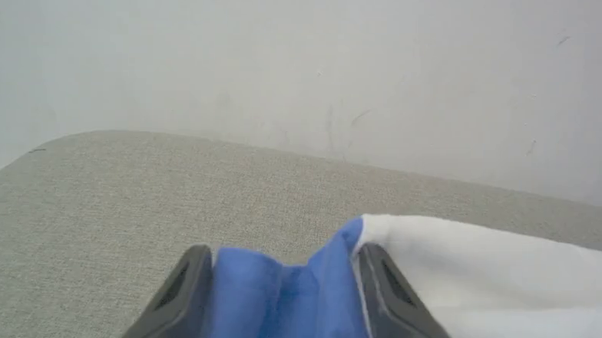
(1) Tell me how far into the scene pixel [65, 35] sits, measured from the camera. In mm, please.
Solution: Roughly 486 millimeters
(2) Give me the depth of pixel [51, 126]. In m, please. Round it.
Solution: Roughly 0.56 meters
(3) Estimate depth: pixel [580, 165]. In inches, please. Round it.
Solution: Roughly 20 inches
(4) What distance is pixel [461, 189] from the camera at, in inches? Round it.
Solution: Roughly 14 inches
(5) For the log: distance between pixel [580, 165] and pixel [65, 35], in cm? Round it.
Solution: Roughly 69 centimeters
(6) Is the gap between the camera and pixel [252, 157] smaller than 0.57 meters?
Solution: Yes
